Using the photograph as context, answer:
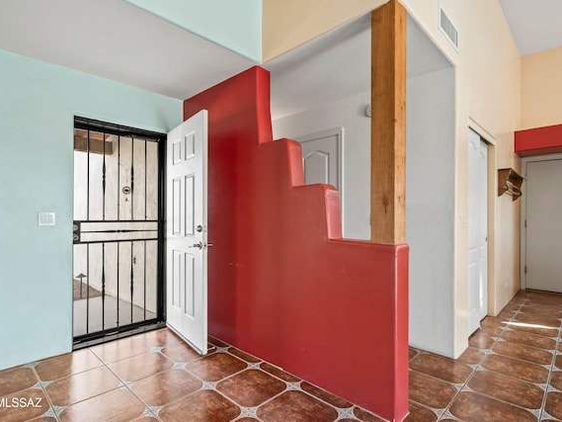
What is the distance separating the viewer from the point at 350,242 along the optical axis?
2.02 metres

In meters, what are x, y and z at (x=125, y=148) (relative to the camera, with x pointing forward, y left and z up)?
(4.25, 2.09, 0.84)

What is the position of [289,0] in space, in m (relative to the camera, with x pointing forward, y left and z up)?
(2.42, -0.06, 1.59)

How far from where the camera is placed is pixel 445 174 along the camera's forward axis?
2737 millimetres

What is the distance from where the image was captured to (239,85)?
282cm

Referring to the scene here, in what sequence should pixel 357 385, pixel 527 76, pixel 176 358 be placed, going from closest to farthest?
pixel 357 385 < pixel 176 358 < pixel 527 76

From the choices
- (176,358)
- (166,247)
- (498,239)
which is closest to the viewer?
(176,358)

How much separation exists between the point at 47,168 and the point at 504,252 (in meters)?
5.28

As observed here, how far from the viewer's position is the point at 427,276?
2.86 meters

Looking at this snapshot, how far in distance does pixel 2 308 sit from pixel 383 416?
276cm

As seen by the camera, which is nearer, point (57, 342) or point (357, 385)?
point (357, 385)

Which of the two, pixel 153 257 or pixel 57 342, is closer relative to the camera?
pixel 57 342

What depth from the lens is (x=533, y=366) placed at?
102 inches

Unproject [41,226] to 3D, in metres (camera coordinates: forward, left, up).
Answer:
(2.53, 1.93, -0.13)

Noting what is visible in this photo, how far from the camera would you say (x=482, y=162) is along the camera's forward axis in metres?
3.74

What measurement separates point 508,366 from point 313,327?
1.66m

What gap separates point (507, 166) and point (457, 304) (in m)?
2.69

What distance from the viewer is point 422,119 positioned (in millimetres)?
2893

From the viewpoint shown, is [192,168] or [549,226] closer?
[192,168]

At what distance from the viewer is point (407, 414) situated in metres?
1.92

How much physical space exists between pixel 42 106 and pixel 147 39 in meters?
1.10

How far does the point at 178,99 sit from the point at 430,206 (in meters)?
2.77

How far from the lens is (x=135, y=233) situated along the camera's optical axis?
13.5 ft
